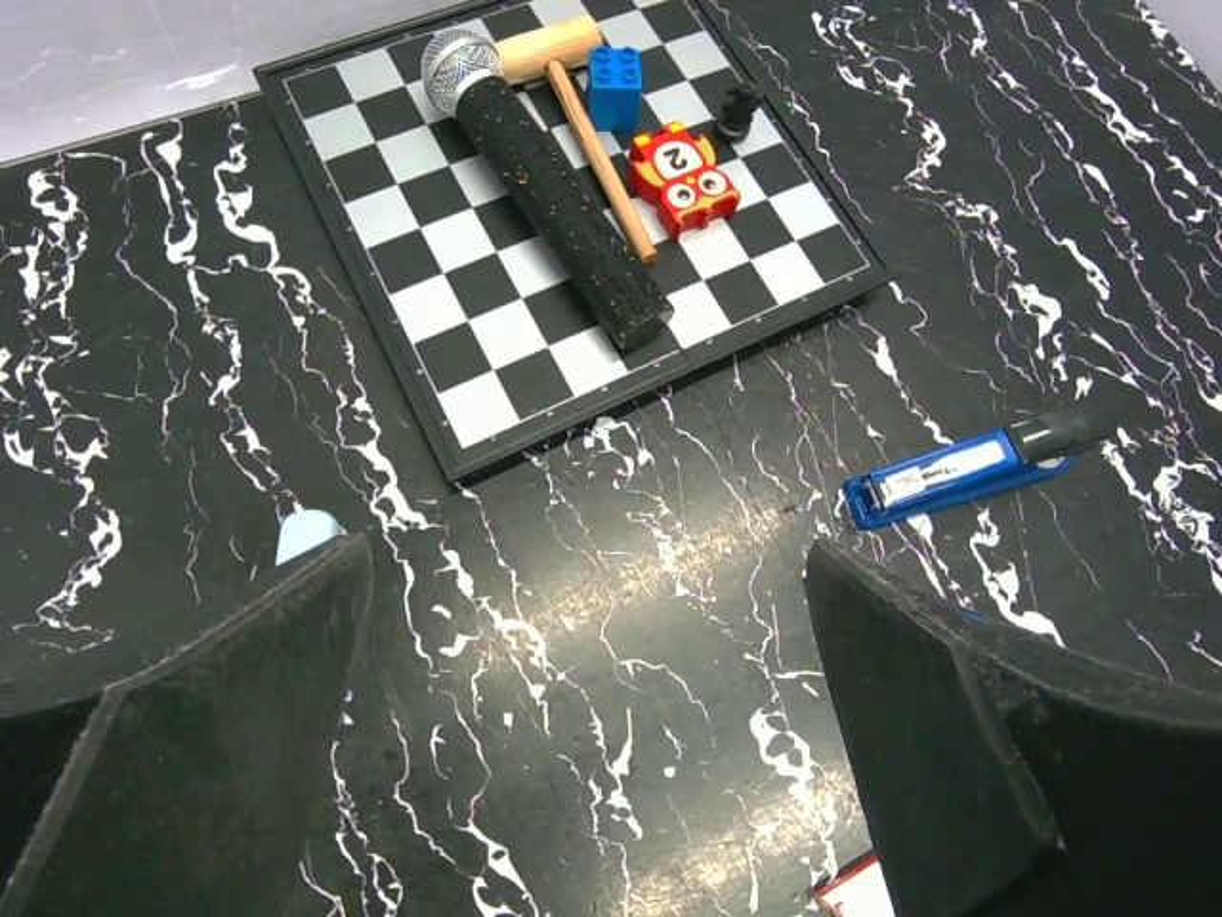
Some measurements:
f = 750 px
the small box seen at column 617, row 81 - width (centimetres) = 3.3
